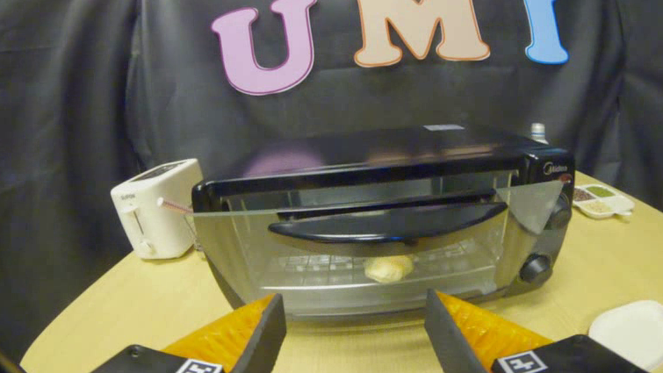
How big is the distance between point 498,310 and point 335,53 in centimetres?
67.8

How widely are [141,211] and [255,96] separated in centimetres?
45.1

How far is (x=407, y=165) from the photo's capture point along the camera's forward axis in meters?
0.195

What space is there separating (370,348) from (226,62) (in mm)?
795

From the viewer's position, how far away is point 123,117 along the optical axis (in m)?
0.740

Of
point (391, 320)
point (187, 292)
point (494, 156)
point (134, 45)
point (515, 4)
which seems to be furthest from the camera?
point (134, 45)

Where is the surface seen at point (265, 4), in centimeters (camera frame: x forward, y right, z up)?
(60.9, -18.9, 55.5)

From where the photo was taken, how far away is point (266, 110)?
2.366 ft

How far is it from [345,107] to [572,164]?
1.862 ft

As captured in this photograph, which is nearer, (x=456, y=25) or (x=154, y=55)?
(x=456, y=25)

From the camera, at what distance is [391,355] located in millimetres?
233

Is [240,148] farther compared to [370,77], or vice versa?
[240,148]

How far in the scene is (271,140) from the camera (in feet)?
2.469

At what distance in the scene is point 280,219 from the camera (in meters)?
0.181

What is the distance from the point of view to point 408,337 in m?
0.251

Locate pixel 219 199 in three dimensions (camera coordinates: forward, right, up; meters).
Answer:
(0.209, -0.086, -0.012)

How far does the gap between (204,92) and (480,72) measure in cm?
75.2

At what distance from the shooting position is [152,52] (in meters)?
0.686

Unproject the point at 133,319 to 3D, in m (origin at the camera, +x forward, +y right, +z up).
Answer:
(0.297, -0.293, -0.217)

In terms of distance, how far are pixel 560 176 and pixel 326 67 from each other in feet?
1.985

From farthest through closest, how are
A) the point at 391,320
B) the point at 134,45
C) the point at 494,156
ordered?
the point at 134,45
the point at 391,320
the point at 494,156

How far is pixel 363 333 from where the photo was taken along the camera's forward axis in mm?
269

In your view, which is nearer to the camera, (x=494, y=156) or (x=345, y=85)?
(x=494, y=156)
